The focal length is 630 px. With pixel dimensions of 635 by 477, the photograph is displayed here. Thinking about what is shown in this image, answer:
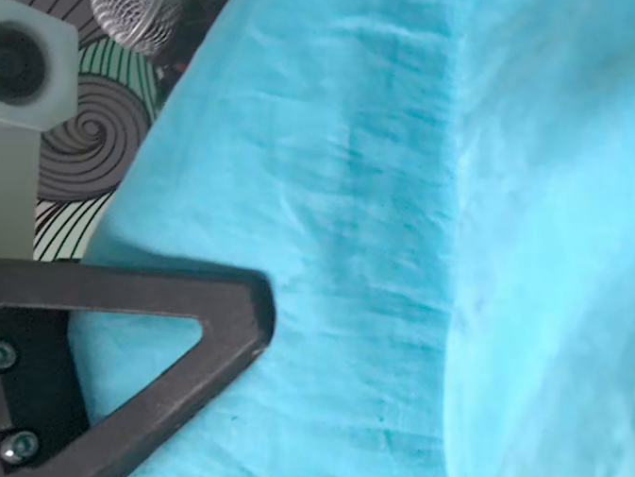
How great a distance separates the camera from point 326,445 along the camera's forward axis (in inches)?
5.98

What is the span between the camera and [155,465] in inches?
6.90

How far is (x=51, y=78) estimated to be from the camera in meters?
0.242

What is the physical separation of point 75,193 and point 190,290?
0.623 metres

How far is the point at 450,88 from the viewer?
0.478ft

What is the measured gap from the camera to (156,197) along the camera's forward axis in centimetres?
18.7

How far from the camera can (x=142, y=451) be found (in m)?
0.174

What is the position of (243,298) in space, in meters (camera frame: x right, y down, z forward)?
(-0.015, 0.014, 0.168)

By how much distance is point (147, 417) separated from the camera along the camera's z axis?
172 mm

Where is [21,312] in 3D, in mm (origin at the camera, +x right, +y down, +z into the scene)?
(-71, 19, 201)

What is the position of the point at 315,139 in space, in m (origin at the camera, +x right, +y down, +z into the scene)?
(0.002, -0.023, 0.168)

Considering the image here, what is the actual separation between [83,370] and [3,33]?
100 mm

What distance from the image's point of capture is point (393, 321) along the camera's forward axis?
0.150 meters

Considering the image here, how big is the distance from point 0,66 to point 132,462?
12.2 centimetres

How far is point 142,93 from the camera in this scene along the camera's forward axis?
772mm
